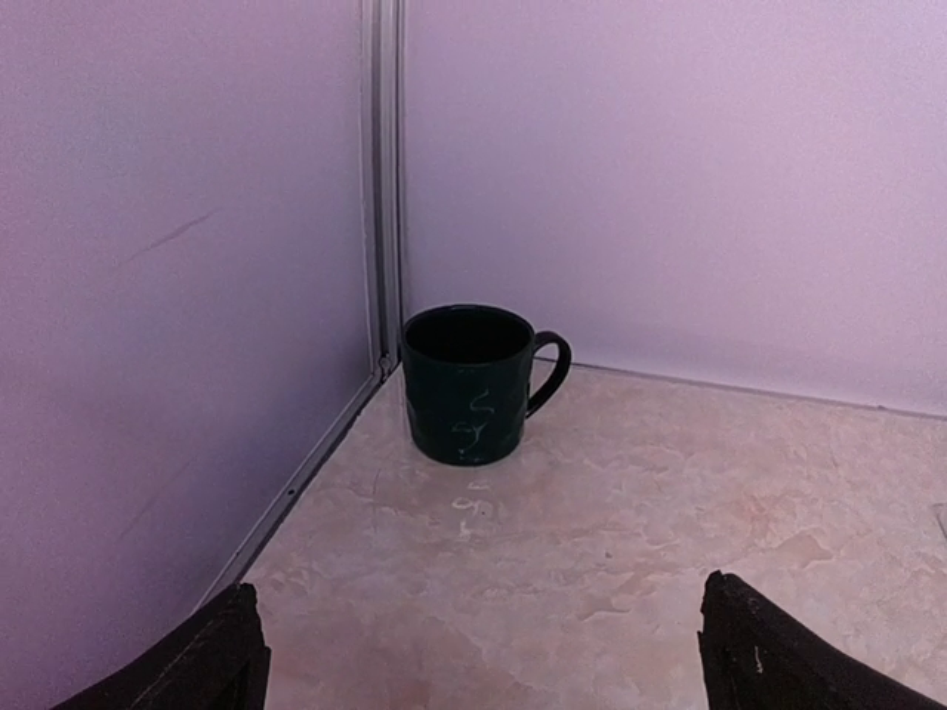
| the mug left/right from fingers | 6 mm right |
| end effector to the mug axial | 218 mm |
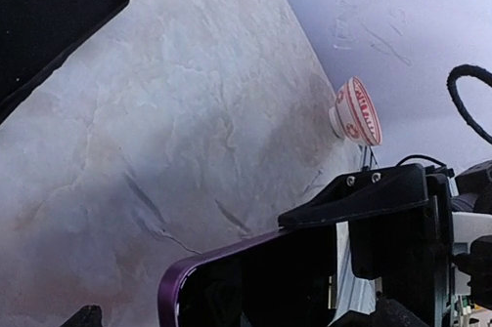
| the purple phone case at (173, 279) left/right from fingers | 19 mm left |
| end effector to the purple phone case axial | 6 mm |
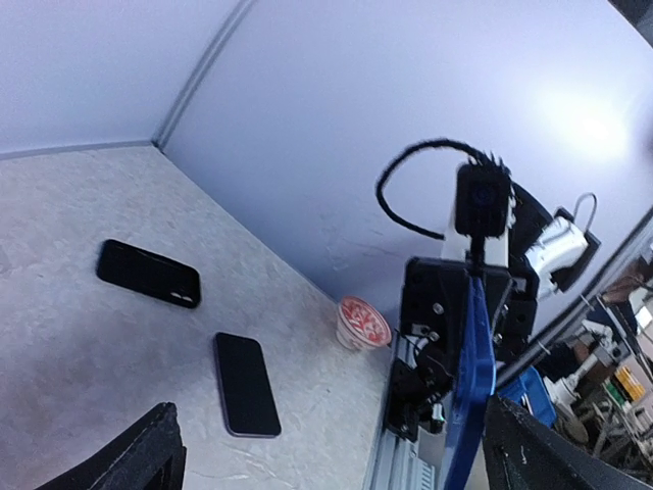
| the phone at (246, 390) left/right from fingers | 99 mm left |
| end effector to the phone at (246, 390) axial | 226 mm |
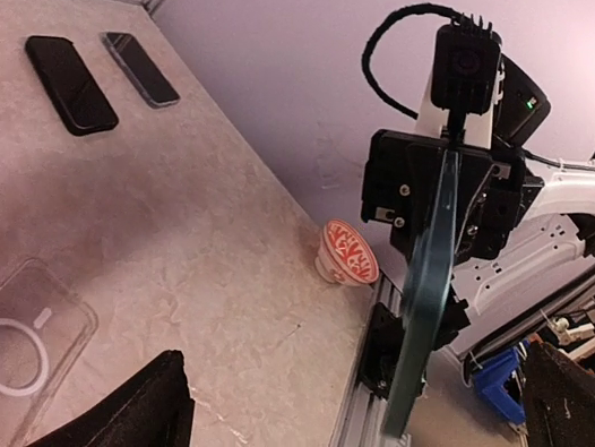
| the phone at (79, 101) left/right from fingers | 300 mm left |
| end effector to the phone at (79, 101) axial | 307 mm |
